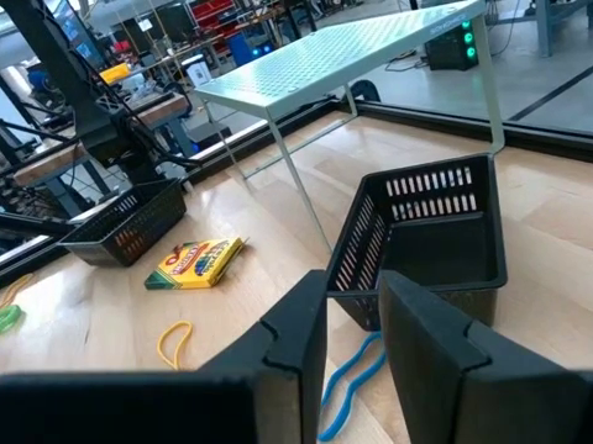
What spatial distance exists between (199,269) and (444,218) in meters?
0.257

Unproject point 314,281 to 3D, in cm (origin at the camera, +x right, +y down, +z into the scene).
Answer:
(0.4, 1.4, 9.5)

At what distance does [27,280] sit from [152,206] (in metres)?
0.255

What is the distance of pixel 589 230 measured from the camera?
281mm

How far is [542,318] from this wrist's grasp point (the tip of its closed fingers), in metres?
0.193

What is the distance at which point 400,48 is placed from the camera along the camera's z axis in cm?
33.3

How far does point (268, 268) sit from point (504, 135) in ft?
0.949

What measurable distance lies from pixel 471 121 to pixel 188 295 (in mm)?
377

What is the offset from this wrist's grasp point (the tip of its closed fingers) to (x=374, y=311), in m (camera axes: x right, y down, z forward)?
(0.034, 0.040, 0.148)

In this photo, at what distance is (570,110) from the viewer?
210.0 centimetres

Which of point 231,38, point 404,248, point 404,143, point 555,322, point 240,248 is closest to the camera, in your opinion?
point 555,322

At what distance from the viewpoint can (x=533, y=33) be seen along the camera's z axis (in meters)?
3.379

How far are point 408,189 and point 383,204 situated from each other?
0.088ft

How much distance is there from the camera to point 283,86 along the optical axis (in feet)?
1.115

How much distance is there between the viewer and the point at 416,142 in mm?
512

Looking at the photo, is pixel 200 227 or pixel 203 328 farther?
pixel 200 227

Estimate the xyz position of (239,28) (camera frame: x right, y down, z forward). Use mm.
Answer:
(-566, -1922, 4002)

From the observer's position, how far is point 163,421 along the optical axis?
0.036 metres

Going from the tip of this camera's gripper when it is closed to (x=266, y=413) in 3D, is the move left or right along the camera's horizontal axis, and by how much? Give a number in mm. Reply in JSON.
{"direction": "left", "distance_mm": 20}

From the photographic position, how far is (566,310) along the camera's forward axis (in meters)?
0.237

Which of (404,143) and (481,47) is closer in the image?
(481,47)

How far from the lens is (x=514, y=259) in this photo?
0.287 m

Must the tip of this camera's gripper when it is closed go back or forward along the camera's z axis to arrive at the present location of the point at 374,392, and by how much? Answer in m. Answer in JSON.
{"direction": "forward", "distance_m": 0.136}

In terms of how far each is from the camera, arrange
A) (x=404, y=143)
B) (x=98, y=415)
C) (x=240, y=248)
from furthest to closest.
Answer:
(x=404, y=143) > (x=240, y=248) > (x=98, y=415)

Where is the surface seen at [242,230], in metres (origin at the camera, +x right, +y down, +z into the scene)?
(-0.065, 0.010, 0.500)

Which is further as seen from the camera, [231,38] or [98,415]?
[231,38]

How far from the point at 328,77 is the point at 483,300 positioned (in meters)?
0.202
